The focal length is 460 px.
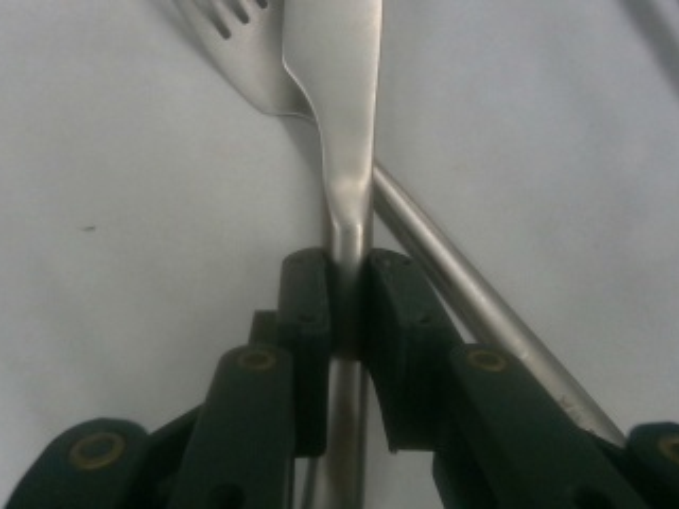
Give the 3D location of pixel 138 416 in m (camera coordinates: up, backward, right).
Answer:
(-0.042, -0.115, -0.052)

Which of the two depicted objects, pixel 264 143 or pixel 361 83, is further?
pixel 264 143

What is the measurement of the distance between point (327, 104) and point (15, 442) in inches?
4.52

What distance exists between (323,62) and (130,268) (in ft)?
0.226

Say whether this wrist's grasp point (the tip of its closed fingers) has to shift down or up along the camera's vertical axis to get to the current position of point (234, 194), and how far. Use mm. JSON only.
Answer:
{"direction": "up", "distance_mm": 22}

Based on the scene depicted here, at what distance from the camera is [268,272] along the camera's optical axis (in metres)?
0.116

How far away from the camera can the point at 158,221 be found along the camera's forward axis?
0.374ft

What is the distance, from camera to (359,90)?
91 millimetres

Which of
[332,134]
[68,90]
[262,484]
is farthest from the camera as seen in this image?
[68,90]

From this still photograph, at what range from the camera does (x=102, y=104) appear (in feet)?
0.368

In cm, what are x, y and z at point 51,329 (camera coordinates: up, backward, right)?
(-1.9, -11.3, -7.4)

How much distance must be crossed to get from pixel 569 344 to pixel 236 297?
8.6 centimetres

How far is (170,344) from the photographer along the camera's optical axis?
0.377ft

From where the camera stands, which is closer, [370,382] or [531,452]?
[531,452]

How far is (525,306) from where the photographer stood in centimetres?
12.1

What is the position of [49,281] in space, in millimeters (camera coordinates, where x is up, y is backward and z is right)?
(-7, -112, -74)

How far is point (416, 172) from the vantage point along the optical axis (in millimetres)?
118

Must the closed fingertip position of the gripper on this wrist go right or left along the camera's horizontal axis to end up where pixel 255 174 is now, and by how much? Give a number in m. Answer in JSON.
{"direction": "left", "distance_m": 0.022}

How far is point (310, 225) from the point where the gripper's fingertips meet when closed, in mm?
16

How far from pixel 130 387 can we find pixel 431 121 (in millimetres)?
102

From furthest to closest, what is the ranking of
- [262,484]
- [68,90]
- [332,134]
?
1. [68,90]
2. [332,134]
3. [262,484]

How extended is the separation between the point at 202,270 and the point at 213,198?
0.061 feet

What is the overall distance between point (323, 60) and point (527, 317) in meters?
0.081

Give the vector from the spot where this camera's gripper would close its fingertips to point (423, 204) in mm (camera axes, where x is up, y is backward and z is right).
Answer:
(19, -6, 21)

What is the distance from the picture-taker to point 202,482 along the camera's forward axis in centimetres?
4.4

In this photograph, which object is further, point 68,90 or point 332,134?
point 68,90

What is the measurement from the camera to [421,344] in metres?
0.071
